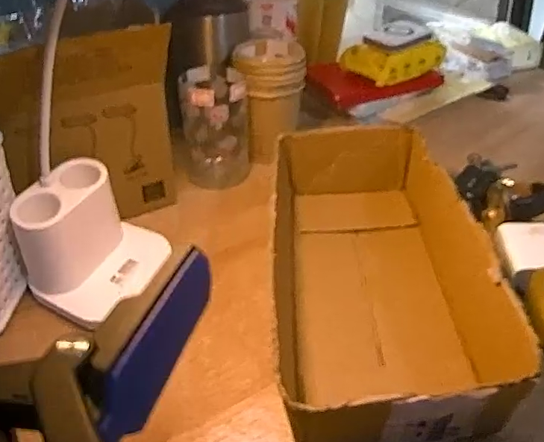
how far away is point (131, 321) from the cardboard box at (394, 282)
~269 millimetres
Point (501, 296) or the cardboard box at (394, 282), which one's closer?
point (501, 296)
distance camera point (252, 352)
~294 millimetres
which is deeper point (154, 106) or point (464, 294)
point (154, 106)
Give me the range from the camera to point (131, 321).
~91 millimetres
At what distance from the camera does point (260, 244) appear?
~380 millimetres
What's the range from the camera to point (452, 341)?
~282 millimetres
